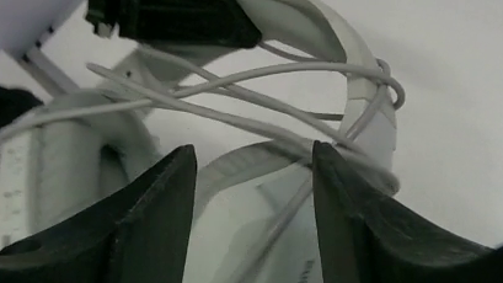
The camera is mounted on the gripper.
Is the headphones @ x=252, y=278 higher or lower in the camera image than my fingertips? lower
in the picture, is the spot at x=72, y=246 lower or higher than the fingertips lower
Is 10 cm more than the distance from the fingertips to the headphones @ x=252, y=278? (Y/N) Y
